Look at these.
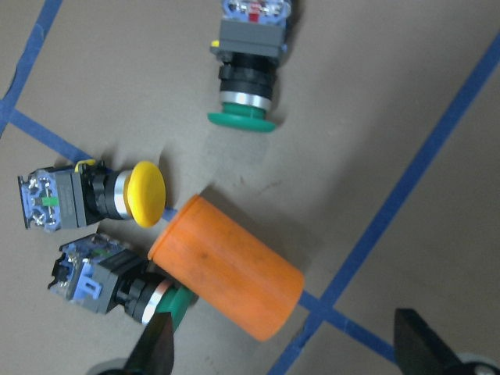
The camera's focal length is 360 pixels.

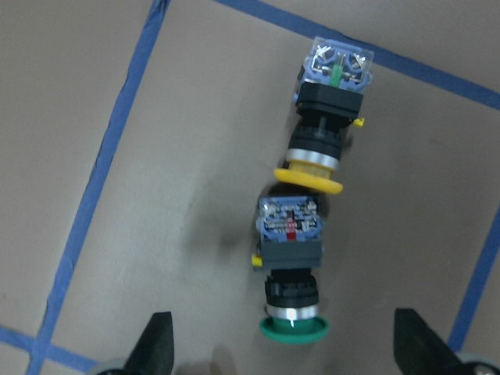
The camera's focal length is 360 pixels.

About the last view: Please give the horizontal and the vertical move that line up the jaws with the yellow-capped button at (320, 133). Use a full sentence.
Before approaching the yellow-capped button at (320, 133), the arm must first move 0.9 inches right and 3.3 inches up.

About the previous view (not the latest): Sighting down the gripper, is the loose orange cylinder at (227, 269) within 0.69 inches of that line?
no

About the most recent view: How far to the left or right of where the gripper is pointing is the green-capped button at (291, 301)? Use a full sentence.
Measured sideways from the fingers, the position of the green-capped button at (291, 301) is 0.3 inches right.

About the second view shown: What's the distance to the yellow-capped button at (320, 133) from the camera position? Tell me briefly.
The yellow-capped button at (320, 133) sits 7.4 inches from the camera.

